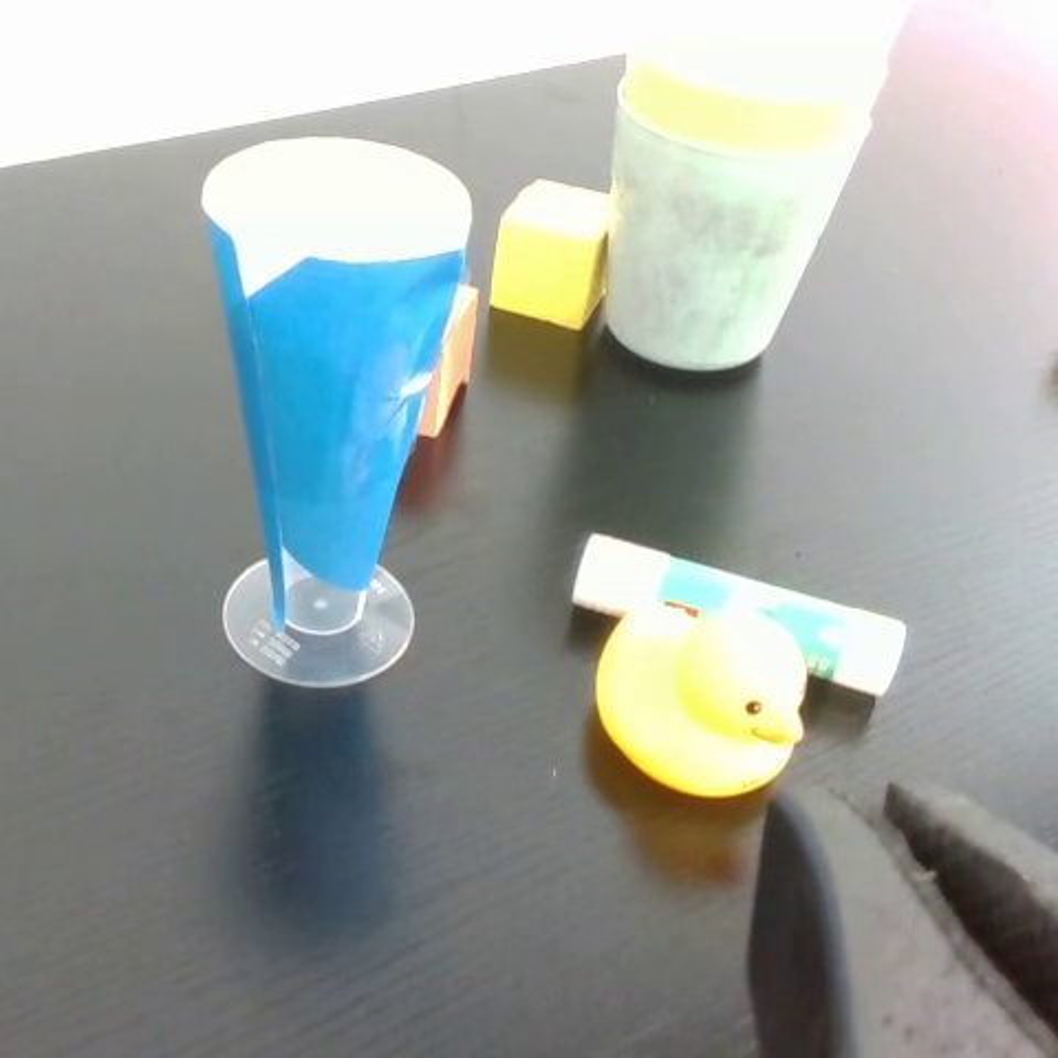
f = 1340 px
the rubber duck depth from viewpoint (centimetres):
32
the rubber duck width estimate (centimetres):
5
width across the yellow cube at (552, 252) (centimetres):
4
